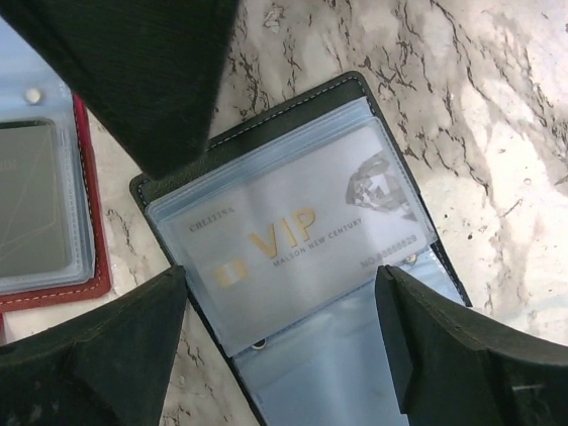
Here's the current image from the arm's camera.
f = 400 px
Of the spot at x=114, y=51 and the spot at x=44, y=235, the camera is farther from the spot at x=44, y=235.
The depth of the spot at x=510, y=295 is 176 mm.
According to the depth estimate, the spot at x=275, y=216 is 154 mm from the camera.
